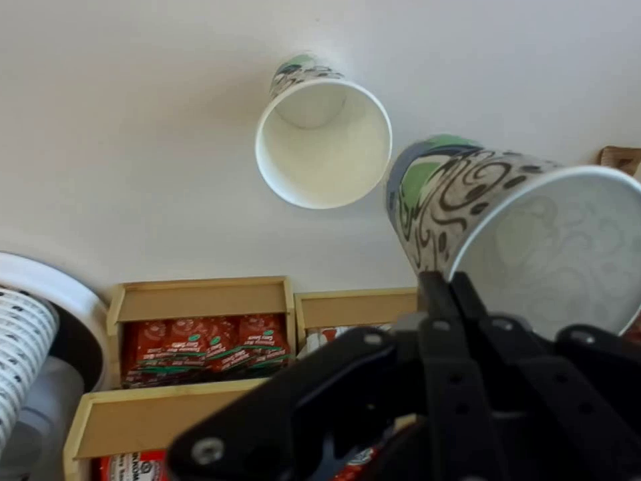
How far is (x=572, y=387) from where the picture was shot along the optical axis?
0.300 ft

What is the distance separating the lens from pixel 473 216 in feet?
0.518

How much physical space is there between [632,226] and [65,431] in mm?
517

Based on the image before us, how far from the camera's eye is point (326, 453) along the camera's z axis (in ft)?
0.351

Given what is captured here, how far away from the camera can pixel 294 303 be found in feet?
1.692

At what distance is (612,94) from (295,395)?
46.8cm

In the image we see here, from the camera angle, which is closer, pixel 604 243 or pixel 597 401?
pixel 597 401

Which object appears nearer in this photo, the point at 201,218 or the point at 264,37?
the point at 264,37

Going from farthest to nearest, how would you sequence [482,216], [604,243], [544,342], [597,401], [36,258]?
[36,258], [604,243], [482,216], [544,342], [597,401]

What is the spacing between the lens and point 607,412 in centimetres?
8.4

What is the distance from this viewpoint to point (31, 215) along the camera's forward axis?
44.3 cm

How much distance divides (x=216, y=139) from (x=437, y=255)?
29.7 cm

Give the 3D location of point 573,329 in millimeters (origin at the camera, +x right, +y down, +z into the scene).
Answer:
(63, 22, 119)

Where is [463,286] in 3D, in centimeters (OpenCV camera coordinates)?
(4.5, 1.4, 15.0)

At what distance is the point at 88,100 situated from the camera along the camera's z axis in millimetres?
394

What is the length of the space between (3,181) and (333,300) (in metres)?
0.314

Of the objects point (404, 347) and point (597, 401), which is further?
point (404, 347)

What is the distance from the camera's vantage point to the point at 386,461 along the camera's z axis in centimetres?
8.5

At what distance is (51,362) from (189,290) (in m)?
0.148

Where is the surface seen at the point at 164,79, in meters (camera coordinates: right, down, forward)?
(-0.120, -0.124, 0.390)

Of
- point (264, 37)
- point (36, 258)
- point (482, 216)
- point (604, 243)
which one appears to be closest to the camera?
point (482, 216)

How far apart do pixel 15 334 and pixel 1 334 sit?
0.011 metres

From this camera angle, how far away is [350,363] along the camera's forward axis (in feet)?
0.361
